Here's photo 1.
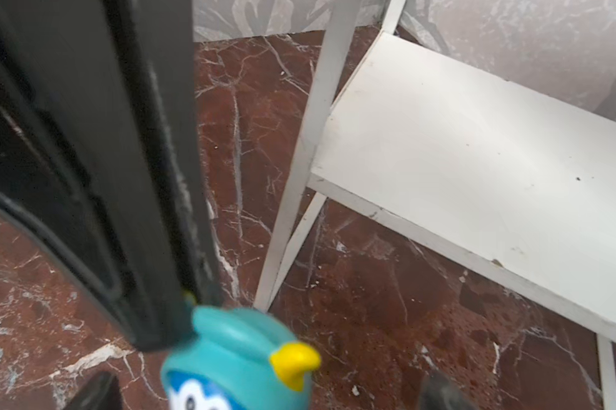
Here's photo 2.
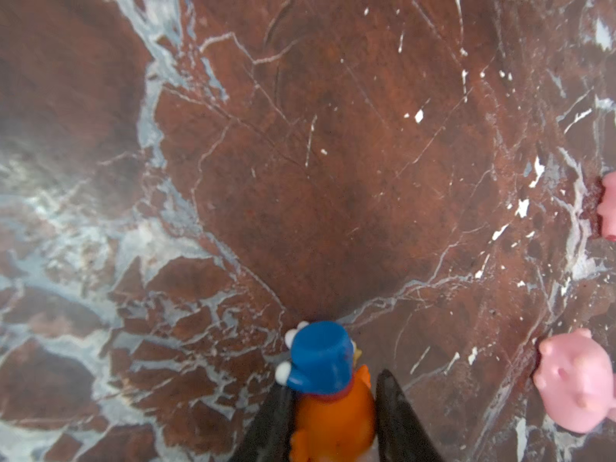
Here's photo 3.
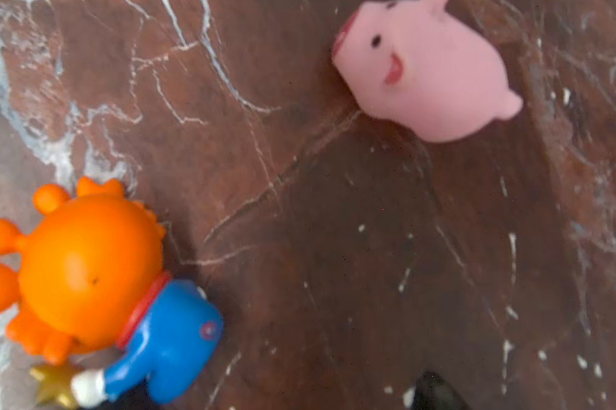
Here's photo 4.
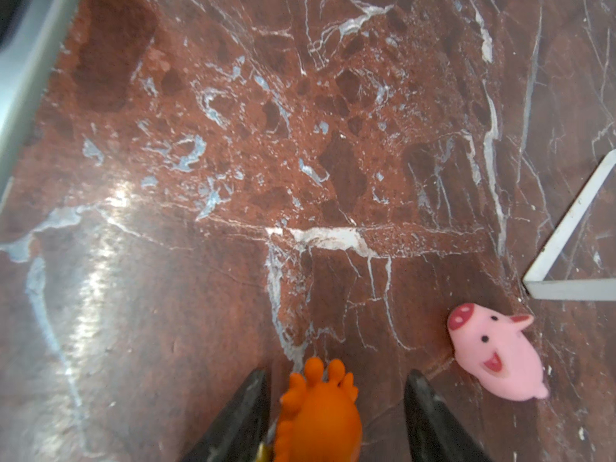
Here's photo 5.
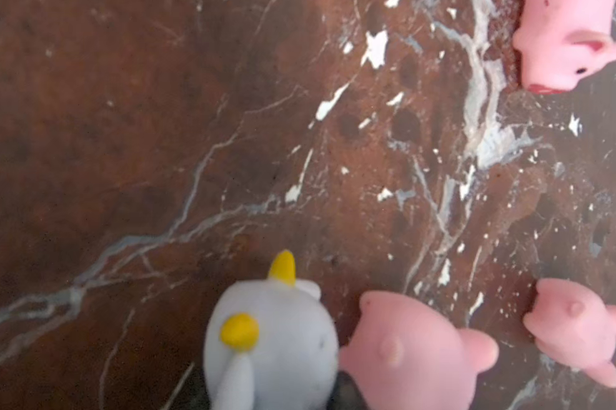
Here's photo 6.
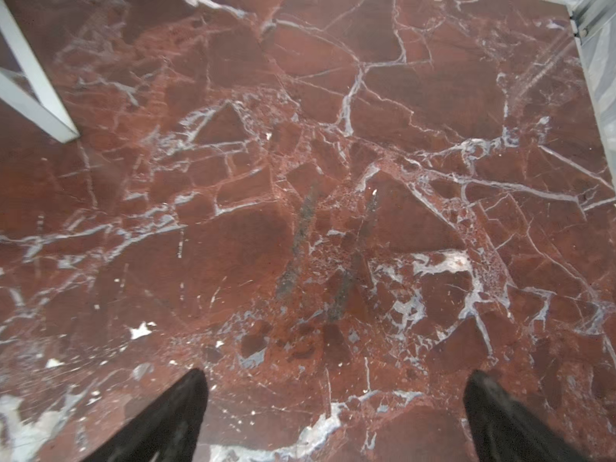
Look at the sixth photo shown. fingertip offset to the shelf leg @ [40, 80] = Left by 0.234 metres, up by 0.096 metres, forward by 0.183 metres
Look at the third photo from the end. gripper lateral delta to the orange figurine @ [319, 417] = Left by 0.003 metres
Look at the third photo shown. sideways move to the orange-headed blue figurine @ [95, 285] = Left by 0.032 metres
